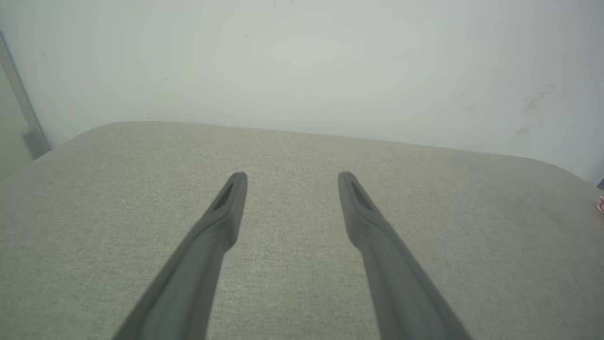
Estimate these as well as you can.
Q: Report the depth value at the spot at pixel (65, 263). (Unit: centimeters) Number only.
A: 19.0
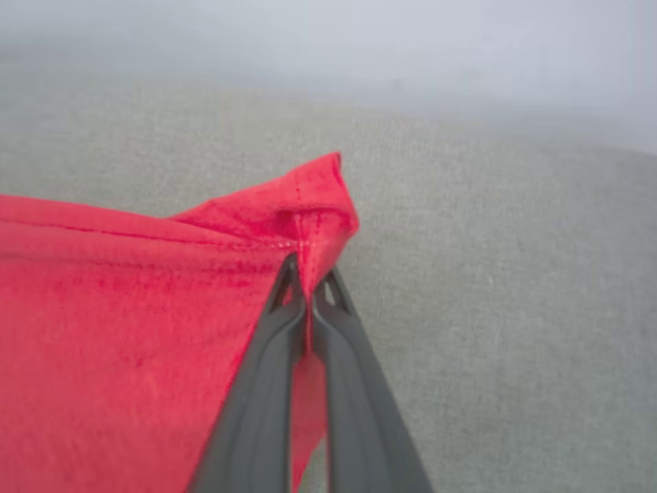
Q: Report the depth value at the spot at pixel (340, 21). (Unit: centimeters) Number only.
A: 36.5
